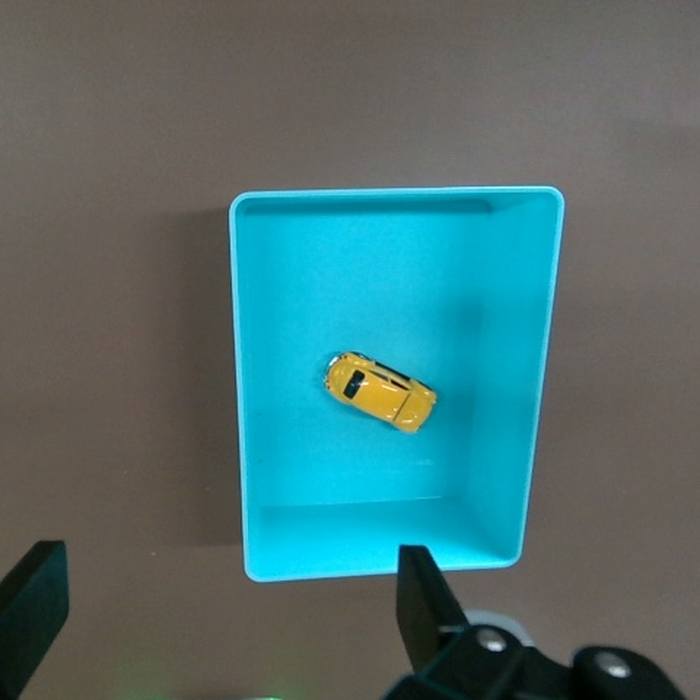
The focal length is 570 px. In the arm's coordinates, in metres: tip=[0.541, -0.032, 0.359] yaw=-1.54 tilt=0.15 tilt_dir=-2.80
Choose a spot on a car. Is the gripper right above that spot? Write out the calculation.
Car: pixel (381, 391)
Where the gripper would land: (239, 342)
Gap right in the picture ≈ 0.126 m
Gap up in the picture ≈ -0.067 m
Picture right, in the arm's axes = (cos(yaw), sin(yaw)) = (cos(-1.54), sin(-1.54)) = (0.031, -1.000)
Picture up, in the arm's axes = (-sin(yaw), cos(yaw)) = (1.000, 0.031)
Move = gap right · picture right + gap up · picture up = 0.126 · (0.031, -1.000) + (-0.067) · (1.000, 0.031) = (-0.063, -0.128) m
Target = tip + move = (0.541, -0.032) + (-0.063, -0.128) = (0.478, -0.160) m
Length of the move = √((-0.063)² + (-0.128)²) = 0.143 m
Lined up (within 0.02 m)? 0.143 ≥ 0.02, so no
